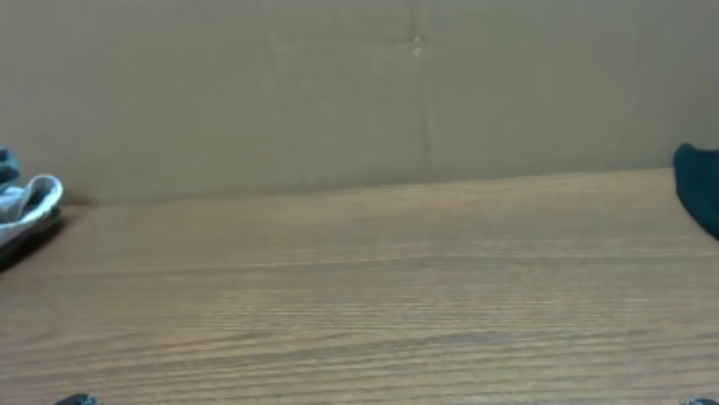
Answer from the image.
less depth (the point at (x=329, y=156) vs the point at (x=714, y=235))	the point at (x=714, y=235)
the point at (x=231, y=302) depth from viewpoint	0.495 m
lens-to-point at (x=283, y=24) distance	0.612 m
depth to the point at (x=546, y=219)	0.525 m
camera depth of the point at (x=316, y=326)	0.441 m
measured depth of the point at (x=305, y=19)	0.606 m
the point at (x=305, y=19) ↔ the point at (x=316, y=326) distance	0.320 m
